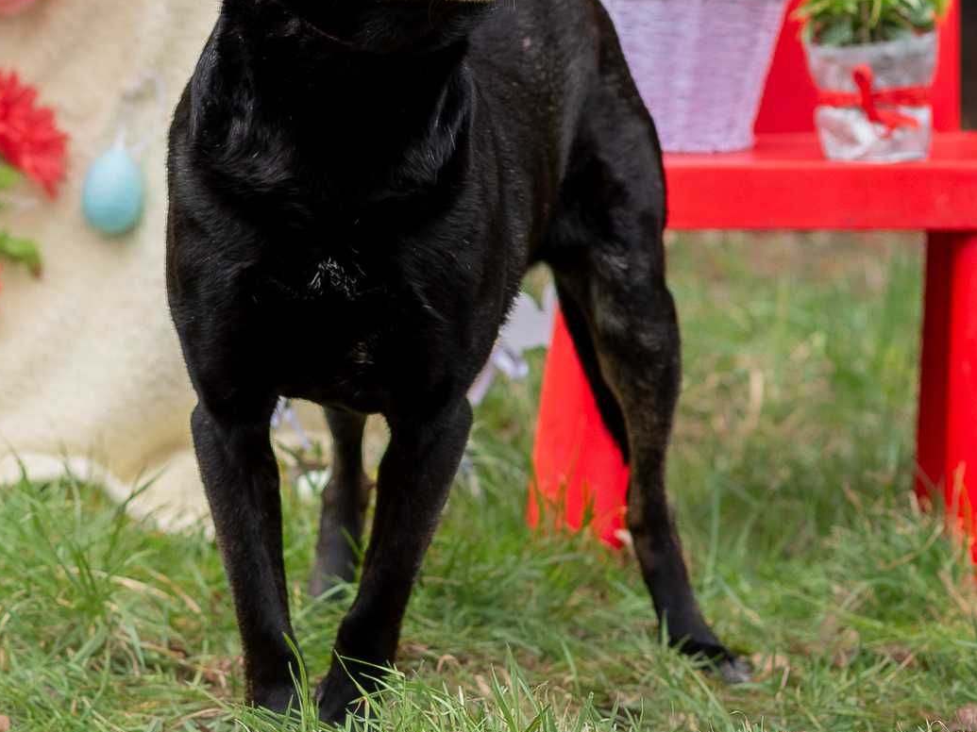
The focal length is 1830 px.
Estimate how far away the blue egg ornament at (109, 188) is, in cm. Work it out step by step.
Edge pixels: (118, 139), (118, 238)
Real size ≈ 19.3 cm
Size in the image = 238 - 139 = 99 px
Distance from the camera = focal length × real size / size in the image = 1830 × 19.3 / 99 = 356.8 cm
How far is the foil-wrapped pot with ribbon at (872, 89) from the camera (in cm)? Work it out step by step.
Edge pixels: (807, 57), (937, 57)
Real size ≈ 23.1 cm
Size in the image = 937 - 807 = 130 px
Distance from the camera = focal length × real size / size in the image = 1830 × 23.1 / 130 = 325.2 cm
